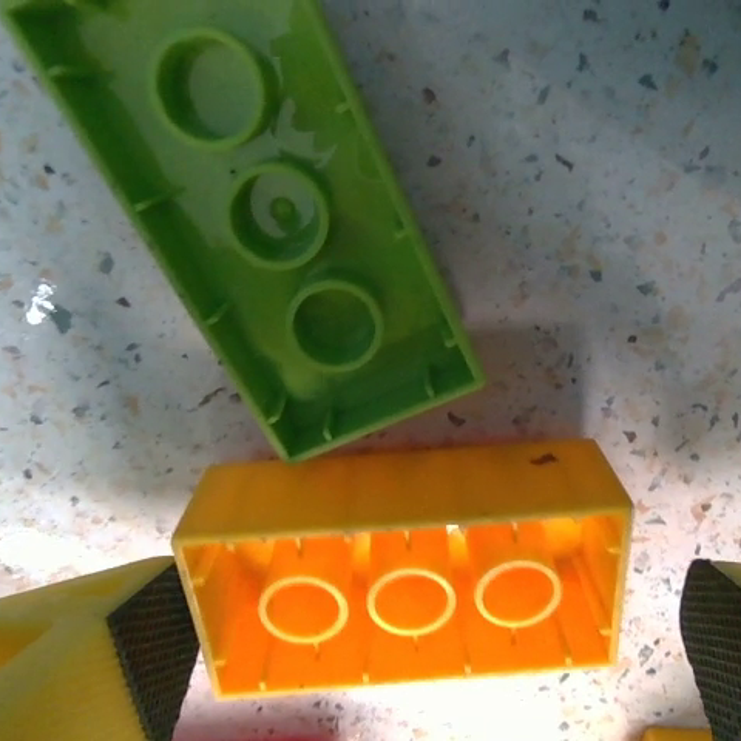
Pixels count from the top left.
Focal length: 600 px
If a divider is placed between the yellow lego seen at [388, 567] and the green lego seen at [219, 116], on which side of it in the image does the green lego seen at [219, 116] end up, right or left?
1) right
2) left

2

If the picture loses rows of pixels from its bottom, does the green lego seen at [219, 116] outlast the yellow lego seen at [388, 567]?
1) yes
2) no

1

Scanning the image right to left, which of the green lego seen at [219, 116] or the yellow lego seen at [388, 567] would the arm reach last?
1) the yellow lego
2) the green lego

2

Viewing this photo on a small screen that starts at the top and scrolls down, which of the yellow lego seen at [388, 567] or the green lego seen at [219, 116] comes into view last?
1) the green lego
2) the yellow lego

2

